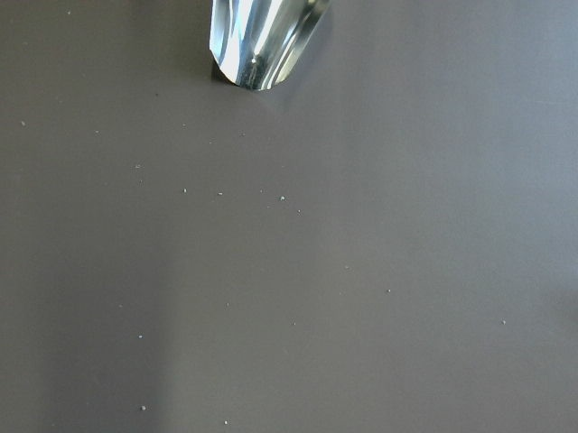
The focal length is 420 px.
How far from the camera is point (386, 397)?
1.157 feet

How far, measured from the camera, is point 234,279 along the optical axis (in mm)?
344

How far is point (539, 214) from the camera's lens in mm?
379

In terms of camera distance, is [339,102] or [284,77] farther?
[339,102]

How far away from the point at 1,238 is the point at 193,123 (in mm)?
176

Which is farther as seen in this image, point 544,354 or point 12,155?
point 544,354

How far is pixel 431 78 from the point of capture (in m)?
0.375

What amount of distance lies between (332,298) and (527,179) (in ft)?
0.686

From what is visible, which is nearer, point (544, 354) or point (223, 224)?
point (223, 224)

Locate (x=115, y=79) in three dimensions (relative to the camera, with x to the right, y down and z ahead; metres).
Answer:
(-0.144, -0.112, 0.343)

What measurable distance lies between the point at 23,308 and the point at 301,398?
9.12 inches

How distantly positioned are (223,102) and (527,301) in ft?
1.050

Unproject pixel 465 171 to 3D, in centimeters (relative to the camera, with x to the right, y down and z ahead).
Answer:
(15.7, -3.9, 37.3)

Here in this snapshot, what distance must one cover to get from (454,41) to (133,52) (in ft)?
0.927

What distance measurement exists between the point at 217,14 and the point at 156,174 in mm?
136

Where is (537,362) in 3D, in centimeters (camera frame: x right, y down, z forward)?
(22.0, 13.1, 37.0)

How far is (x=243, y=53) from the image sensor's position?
1.116 ft

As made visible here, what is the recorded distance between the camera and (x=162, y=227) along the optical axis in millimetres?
340

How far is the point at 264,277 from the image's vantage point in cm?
34.7

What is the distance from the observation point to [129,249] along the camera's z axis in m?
0.336

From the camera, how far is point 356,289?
1.166 feet
